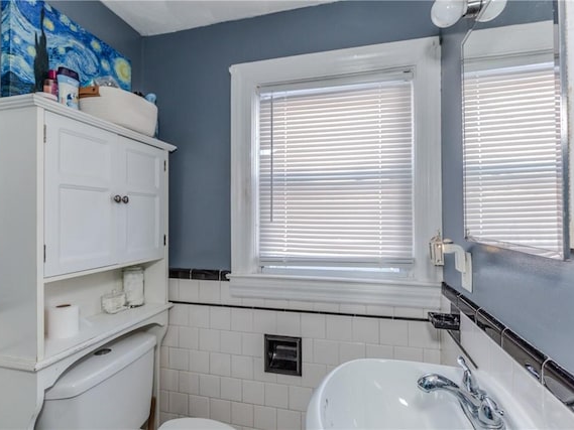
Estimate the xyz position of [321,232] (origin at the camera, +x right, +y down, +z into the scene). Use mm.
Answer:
(164, 83, 1565)

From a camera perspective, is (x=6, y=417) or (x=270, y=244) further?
(x=270, y=244)

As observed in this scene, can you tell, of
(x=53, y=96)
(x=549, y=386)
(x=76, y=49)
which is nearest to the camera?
(x=549, y=386)

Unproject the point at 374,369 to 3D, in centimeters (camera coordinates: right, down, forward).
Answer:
(27, 49, 103)

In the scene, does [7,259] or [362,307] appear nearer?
[7,259]

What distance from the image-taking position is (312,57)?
5.09 ft

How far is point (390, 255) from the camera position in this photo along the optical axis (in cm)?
149

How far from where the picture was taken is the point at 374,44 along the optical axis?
58.9 inches

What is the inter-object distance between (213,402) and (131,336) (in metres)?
0.53

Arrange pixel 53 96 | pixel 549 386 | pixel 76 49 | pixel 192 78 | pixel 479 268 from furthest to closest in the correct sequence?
pixel 192 78 → pixel 76 49 → pixel 53 96 → pixel 479 268 → pixel 549 386

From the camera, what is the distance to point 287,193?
1.61 metres

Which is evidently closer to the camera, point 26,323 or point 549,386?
point 549,386

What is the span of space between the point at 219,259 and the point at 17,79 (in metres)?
1.09

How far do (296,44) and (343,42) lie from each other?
0.23m

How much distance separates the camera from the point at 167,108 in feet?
5.83

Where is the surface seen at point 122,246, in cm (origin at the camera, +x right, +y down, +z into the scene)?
(-72, 14, 139)

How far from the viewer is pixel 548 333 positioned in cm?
60

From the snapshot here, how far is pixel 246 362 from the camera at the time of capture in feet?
5.26

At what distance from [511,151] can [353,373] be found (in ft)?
2.45

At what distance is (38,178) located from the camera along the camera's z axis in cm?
101

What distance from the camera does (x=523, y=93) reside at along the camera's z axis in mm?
689

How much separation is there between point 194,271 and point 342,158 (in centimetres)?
96

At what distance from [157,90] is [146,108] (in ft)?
1.25
